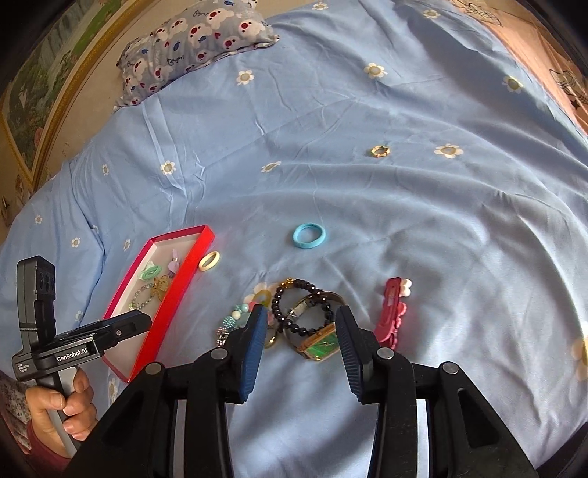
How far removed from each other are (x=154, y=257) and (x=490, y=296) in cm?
55.4

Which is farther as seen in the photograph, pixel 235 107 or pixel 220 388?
pixel 235 107

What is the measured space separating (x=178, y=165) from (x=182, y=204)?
114 mm

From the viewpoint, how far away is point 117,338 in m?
0.144

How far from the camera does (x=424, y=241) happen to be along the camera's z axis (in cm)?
18.3

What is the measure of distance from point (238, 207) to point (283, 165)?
0.395ft

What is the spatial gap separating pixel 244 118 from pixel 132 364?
0.573m

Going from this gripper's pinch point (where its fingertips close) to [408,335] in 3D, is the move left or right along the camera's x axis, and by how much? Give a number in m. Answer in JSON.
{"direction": "right", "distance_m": 0.075}

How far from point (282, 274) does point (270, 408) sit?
0.139 meters

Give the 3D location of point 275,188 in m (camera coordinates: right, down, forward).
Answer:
(-0.039, -0.107, 0.367)

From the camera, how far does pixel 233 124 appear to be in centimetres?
49.3

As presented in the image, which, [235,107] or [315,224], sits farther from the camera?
[235,107]

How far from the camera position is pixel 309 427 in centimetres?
11.8

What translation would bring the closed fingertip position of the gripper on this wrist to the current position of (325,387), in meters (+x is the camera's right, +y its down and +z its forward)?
(0.017, 0.058, 0.008)

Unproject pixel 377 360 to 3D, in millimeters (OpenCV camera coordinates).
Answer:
(29, 40, 73)

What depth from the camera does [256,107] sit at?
0.470 m

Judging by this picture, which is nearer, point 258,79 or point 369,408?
point 369,408

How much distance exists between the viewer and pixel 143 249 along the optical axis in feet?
1.395

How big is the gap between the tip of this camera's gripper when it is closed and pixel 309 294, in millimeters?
72

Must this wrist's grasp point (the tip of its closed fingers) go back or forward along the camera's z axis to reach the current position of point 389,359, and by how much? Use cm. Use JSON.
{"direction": "back", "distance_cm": 5.7}

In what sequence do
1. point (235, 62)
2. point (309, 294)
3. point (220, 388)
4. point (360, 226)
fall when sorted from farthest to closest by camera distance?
point (235, 62) → point (360, 226) → point (309, 294) → point (220, 388)

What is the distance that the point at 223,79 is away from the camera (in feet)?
1.466

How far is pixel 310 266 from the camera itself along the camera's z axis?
232mm

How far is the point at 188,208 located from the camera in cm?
53.1

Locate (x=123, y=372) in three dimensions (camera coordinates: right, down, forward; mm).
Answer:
(-279, 191, 240)

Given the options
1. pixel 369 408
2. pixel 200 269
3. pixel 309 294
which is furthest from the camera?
pixel 200 269

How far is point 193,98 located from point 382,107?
0.491 metres
